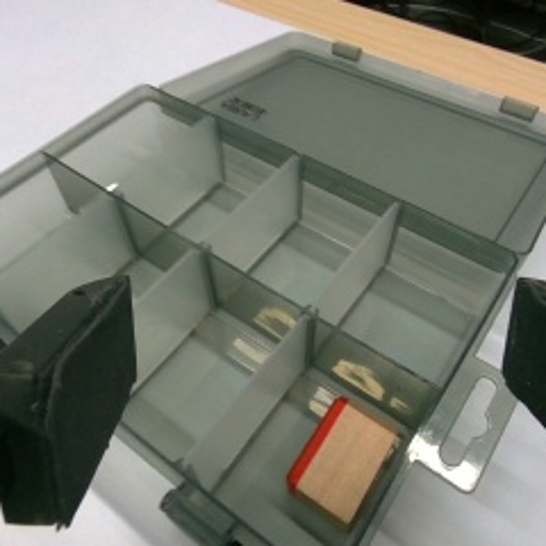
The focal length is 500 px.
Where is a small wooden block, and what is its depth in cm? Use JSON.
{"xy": [346, 451], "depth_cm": 16.0}
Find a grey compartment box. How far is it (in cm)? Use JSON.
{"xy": [312, 194], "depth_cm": 23.1}
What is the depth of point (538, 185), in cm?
24.6
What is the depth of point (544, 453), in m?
0.175
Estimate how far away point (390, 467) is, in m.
0.147
